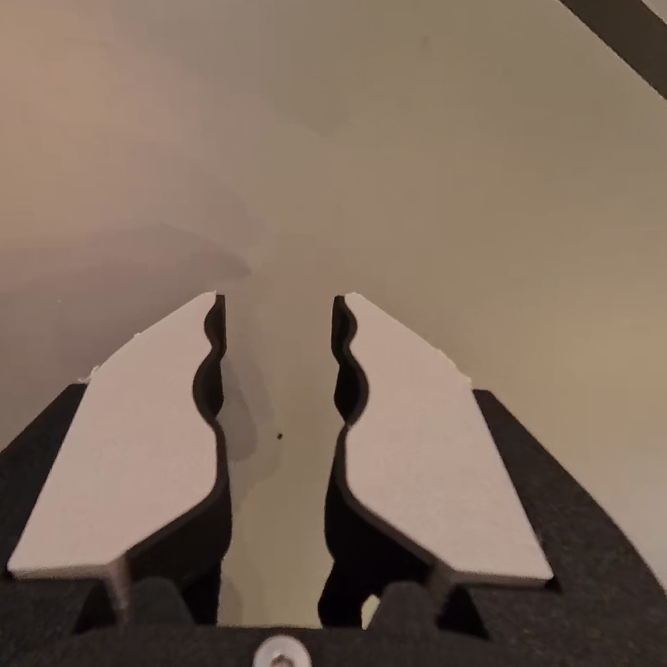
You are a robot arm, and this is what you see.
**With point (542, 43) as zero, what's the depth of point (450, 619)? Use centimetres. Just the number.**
-18.2

